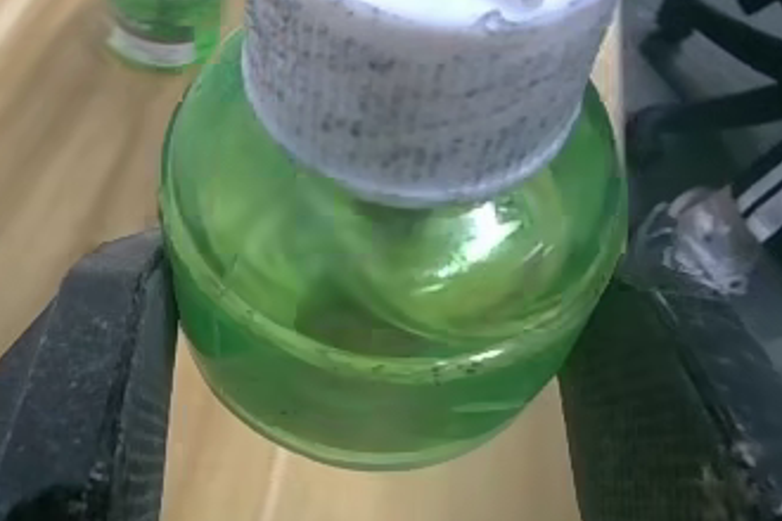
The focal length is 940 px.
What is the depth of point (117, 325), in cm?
7.3
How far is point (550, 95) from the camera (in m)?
0.061
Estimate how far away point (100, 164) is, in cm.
29.6
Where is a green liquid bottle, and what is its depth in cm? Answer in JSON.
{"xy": [377, 335], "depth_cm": 7.3}
